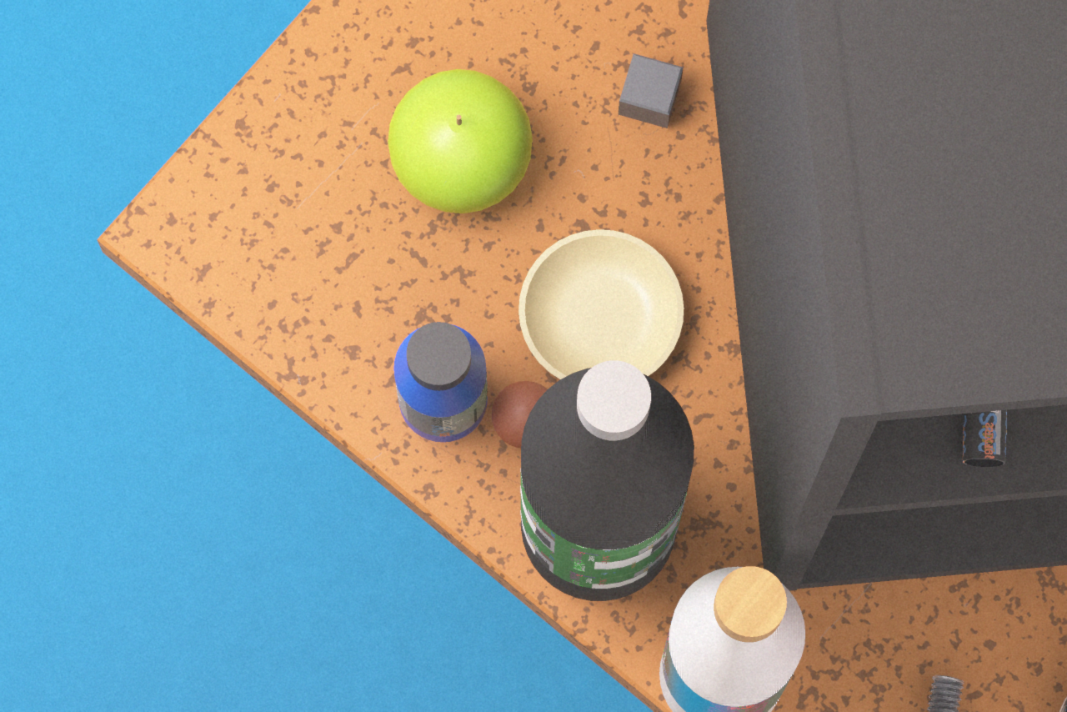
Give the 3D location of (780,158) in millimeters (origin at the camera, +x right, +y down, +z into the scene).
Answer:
(102, -81, 1499)

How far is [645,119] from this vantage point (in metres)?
1.810

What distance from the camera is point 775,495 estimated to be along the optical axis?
166.3 cm

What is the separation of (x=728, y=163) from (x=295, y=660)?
875 millimetres

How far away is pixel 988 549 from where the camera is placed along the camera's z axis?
5.754ft

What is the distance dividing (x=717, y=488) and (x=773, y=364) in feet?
0.557

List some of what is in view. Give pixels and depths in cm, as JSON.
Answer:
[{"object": "bowl", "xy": [600, 303], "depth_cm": 179.1}]

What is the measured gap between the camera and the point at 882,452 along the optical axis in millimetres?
1557

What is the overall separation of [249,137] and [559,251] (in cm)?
16.7

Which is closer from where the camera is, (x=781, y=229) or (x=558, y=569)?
(x=781, y=229)

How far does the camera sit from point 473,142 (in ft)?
5.731

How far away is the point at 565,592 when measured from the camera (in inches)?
69.26

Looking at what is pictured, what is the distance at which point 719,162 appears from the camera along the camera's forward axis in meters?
1.811

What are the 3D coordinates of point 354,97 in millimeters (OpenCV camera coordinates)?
(-89, -130, 1818)

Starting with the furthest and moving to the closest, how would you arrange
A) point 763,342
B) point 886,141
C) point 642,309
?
1. point 642,309
2. point 763,342
3. point 886,141

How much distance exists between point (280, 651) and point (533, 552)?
84.4 centimetres

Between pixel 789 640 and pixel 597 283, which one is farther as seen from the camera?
pixel 597 283

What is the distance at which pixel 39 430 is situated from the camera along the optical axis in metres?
2.575
